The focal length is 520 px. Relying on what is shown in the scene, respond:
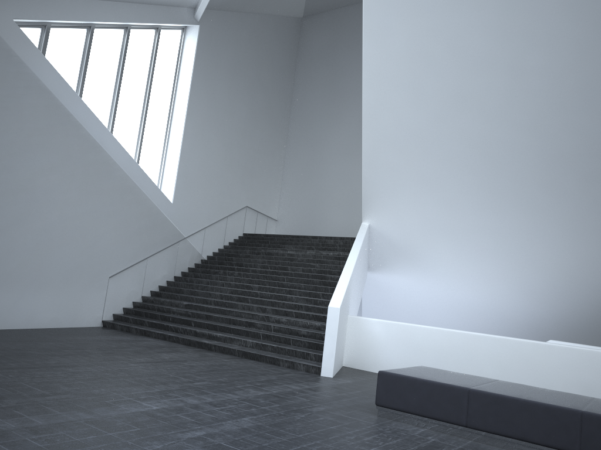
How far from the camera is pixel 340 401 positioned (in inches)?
286

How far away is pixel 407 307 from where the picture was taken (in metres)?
17.0

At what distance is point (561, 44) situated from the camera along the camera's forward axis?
344 inches

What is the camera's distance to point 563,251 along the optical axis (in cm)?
1157

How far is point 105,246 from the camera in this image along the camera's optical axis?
43.5ft

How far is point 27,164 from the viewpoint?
35.5 ft

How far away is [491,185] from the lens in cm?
1162

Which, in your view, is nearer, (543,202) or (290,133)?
(543,202)

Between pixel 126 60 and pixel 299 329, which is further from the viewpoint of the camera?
pixel 126 60

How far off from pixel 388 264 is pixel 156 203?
7211 mm

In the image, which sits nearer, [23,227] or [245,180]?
[23,227]

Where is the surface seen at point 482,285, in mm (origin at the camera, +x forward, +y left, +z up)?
(14020, -4893, -1621)

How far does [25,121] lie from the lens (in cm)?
1072

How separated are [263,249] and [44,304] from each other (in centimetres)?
803

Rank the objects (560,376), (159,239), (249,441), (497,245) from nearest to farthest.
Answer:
(249,441) < (560,376) < (497,245) < (159,239)

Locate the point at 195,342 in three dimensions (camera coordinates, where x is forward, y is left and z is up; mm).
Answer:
(11356, 2299, -2567)

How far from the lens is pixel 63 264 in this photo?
11.9 metres

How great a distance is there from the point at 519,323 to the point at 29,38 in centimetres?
1392

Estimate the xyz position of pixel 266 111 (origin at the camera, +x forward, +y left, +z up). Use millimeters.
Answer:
(22100, 1458, 4847)

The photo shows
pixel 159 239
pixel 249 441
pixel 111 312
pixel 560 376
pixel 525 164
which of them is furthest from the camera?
pixel 159 239

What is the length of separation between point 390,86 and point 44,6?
7560 mm

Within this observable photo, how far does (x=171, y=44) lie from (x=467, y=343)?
12544 mm

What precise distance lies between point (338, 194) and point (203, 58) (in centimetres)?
830
